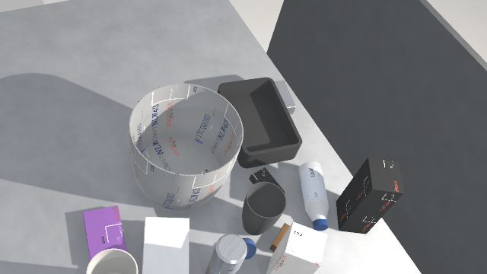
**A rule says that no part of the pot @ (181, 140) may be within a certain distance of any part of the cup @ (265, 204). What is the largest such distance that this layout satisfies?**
48 millimetres

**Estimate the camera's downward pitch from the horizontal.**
53°

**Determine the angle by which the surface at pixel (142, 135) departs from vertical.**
9°

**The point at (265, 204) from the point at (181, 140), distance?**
234 millimetres

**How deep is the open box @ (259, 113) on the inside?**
44 millimetres

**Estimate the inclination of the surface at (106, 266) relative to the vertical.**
1°

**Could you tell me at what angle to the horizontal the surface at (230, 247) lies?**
0°

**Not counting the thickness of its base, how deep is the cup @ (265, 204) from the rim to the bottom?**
104 millimetres

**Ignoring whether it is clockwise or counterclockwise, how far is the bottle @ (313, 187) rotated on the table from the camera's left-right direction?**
85°

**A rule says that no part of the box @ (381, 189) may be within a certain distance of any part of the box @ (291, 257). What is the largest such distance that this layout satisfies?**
120 millimetres

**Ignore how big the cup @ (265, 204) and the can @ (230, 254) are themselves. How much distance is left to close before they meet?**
66 millimetres

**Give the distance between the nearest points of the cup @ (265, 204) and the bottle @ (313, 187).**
77 millimetres

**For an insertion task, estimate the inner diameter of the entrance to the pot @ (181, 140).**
204 millimetres

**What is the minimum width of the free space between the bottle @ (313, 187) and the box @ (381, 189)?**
28 millimetres

